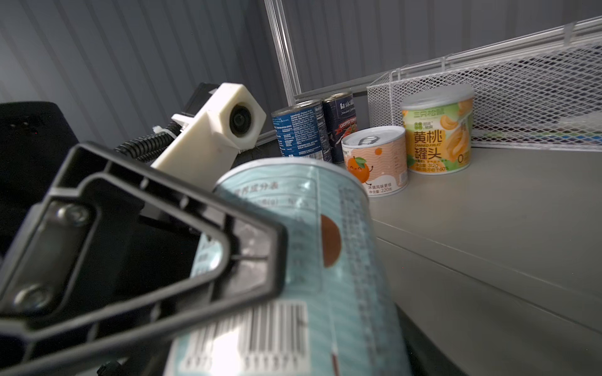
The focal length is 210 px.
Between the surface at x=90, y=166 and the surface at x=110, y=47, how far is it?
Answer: Approximately 70.4 centimeters.
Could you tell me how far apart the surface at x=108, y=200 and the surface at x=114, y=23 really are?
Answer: Approximately 73.2 centimeters.
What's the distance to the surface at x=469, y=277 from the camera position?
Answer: Approximately 15.9 centimeters.
